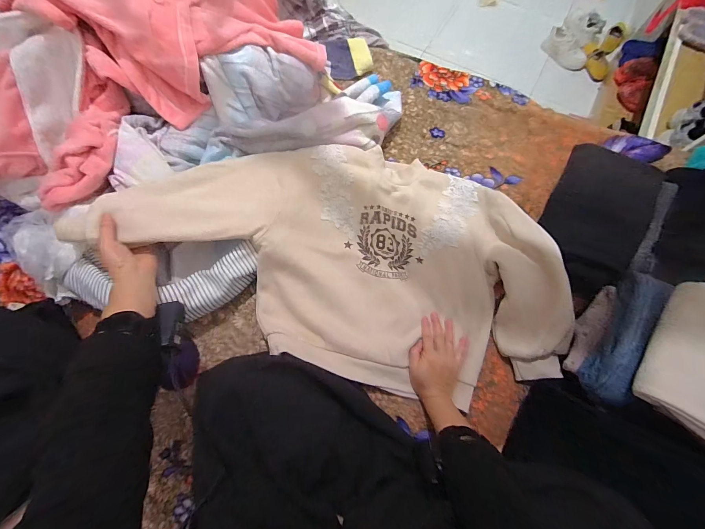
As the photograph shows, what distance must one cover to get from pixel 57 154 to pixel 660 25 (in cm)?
201.9

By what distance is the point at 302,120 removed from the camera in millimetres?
567

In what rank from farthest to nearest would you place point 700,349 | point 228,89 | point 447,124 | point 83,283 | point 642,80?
point 642,80, point 447,124, point 228,89, point 83,283, point 700,349

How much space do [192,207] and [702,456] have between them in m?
0.79

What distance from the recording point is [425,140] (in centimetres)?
70.6

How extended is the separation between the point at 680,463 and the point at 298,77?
33.94 inches

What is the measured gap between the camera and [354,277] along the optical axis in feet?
1.83

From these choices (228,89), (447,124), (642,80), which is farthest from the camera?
(642,80)

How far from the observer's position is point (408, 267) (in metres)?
0.59

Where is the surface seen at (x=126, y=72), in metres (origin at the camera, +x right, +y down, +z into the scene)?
(-0.412, -0.350, 0.544)

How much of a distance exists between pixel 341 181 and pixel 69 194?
18.18 inches

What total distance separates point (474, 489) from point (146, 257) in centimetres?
59.5

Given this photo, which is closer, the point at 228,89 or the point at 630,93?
the point at 228,89

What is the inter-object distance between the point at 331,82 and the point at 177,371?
672mm

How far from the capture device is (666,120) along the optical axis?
850 millimetres

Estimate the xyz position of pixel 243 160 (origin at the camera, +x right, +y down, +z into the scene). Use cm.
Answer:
(-21.3, -20.1, 58.0)

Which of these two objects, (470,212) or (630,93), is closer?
(470,212)

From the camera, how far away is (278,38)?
23.26 inches

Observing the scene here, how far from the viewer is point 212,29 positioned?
0.57m

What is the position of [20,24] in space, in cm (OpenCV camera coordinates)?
(-56.0, -40.5, 50.3)

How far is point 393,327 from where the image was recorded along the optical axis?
0.56 meters

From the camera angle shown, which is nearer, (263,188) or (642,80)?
(263,188)

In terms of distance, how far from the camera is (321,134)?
0.59 metres
